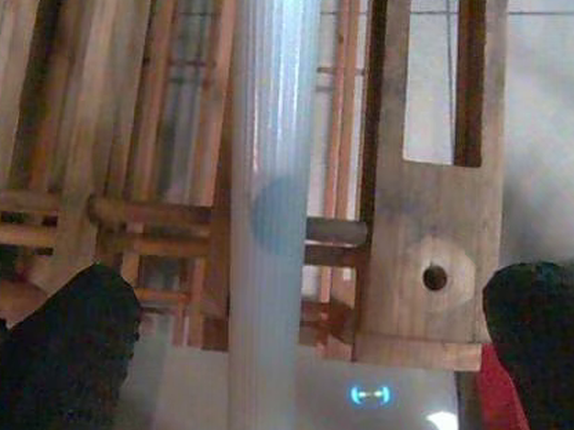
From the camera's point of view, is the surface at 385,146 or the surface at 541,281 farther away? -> The surface at 385,146.
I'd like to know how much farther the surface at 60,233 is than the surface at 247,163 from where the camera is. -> Roughly 4.0 cm.
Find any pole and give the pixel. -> 275,201
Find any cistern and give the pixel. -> I'd need a view that shows the cistern, and this one doesn't.
